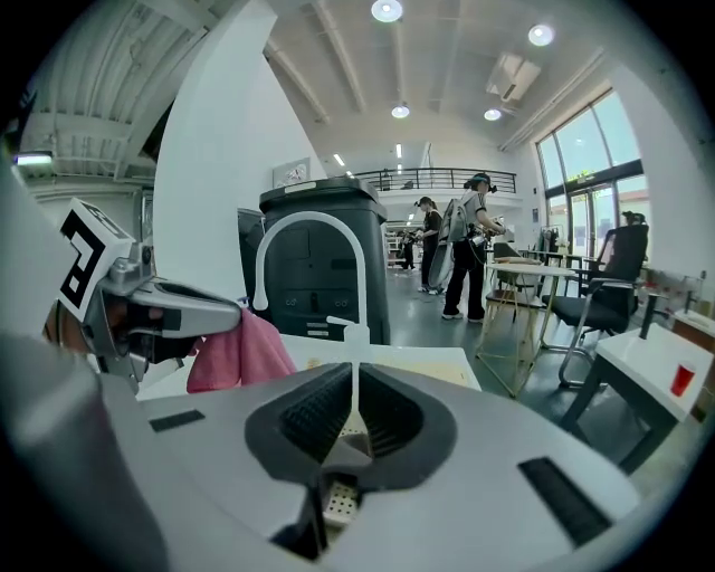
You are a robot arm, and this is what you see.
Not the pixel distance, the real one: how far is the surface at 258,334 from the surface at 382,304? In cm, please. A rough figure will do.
About 60cm.
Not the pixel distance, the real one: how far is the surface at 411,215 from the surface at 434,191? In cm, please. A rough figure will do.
About 104cm.
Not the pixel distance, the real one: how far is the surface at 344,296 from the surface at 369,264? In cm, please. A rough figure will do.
About 16cm.
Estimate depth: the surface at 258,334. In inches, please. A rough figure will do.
About 6in.
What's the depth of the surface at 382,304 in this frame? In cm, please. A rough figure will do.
About 72cm.
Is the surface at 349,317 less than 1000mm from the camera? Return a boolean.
True
